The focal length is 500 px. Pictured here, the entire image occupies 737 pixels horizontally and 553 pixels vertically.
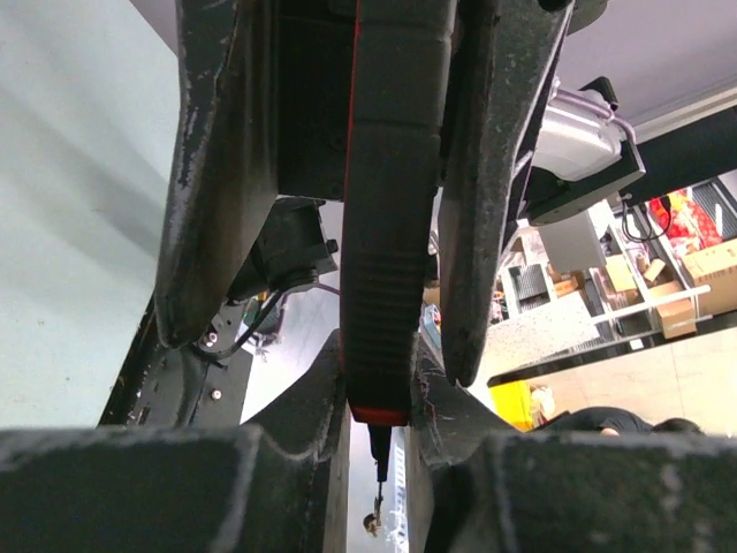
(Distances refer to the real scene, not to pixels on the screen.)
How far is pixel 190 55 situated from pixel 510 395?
4.89 meters

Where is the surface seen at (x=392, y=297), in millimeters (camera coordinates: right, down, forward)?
(5, 4, 95)

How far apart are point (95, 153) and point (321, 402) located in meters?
0.47

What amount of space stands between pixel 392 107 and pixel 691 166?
3.166 ft

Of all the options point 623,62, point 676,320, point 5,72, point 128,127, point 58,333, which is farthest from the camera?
point 676,320

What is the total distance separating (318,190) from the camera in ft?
0.49

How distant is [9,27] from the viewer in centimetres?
43.1

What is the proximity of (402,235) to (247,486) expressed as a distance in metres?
0.06

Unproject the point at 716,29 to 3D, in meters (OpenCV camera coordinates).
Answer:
(0.468, -0.332, 0.641)

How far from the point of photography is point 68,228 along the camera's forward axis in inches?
16.38

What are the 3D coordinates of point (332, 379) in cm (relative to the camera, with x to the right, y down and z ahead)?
(-0.7, 2.1, 10.1)

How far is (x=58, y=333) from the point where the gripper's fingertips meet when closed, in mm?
330

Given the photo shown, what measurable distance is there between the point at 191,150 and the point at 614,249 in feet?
15.47

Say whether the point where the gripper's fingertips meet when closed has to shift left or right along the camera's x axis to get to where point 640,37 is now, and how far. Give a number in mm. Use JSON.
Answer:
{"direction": "right", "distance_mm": 364}

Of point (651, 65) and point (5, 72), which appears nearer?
point (5, 72)

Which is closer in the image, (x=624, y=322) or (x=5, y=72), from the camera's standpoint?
(x=5, y=72)

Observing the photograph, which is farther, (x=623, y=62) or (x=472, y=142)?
(x=623, y=62)

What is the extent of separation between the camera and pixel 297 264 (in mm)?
478

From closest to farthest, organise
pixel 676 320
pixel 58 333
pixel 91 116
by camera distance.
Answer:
pixel 58 333, pixel 91 116, pixel 676 320

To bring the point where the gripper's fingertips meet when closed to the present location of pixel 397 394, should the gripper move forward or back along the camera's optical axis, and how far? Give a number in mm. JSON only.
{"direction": "back", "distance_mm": 49}

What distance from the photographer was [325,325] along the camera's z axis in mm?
738

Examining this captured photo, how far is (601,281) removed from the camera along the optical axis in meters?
4.21

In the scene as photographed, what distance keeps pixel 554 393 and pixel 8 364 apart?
4699mm

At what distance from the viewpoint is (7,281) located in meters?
0.36

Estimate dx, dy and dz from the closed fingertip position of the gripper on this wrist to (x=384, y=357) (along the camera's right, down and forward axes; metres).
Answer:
(0.000, -0.002, -0.051)

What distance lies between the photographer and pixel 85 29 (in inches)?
20.03

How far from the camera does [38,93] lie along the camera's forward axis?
434mm
